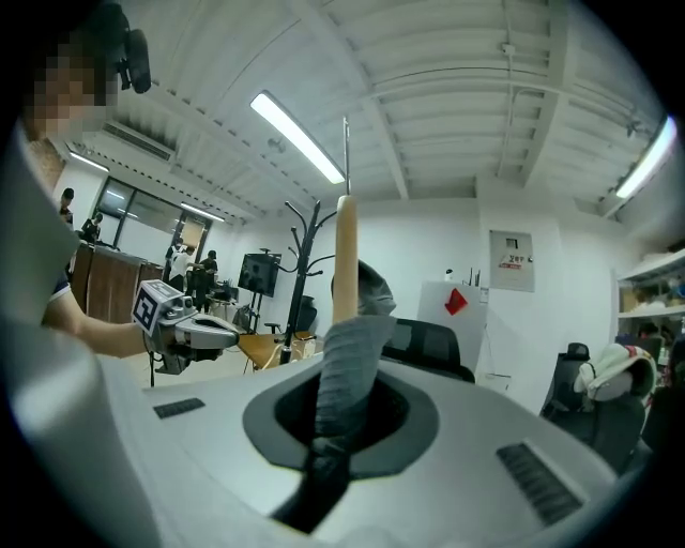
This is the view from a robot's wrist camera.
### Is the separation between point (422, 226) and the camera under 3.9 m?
yes

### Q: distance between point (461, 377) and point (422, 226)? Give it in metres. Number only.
1.71

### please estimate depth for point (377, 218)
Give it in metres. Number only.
2.13

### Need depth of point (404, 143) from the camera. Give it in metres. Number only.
1.33

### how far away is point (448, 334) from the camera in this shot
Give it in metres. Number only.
0.52

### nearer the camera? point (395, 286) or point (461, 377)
point (461, 377)

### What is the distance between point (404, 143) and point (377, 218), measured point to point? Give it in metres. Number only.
1.00

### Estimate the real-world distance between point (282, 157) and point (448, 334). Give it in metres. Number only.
2.55

